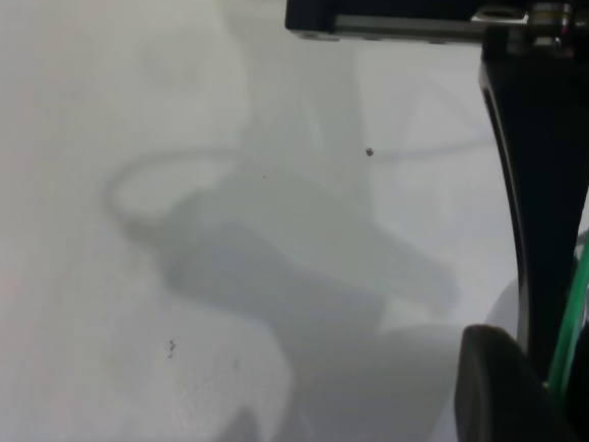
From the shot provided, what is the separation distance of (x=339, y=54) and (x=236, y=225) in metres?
0.111

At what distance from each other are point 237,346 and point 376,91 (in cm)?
14.9

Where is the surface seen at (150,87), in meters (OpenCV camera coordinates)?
(-0.066, -0.061, 0.289)

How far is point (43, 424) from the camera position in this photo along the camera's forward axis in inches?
9.09

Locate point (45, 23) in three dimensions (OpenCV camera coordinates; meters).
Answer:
(-0.113, -0.089, 0.286)

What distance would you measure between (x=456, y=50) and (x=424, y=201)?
0.312 ft

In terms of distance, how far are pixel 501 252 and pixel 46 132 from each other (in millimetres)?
217

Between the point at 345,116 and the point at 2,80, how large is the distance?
156 mm

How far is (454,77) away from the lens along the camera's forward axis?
1.101 feet

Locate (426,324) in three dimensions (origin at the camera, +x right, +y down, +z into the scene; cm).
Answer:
(6.0, 4.7, 28.2)

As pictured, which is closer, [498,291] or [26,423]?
[26,423]

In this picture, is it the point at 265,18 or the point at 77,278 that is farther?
the point at 265,18

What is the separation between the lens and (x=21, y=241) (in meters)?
0.251

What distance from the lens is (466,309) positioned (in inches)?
11.41

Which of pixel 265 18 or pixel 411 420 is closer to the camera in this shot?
pixel 411 420

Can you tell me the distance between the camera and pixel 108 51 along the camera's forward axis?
0.950ft

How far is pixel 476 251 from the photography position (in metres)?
0.302

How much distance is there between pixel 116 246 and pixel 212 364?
0.207 feet

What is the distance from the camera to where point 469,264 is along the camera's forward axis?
299mm

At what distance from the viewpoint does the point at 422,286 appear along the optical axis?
0.288 metres

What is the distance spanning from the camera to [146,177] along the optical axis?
27.3cm
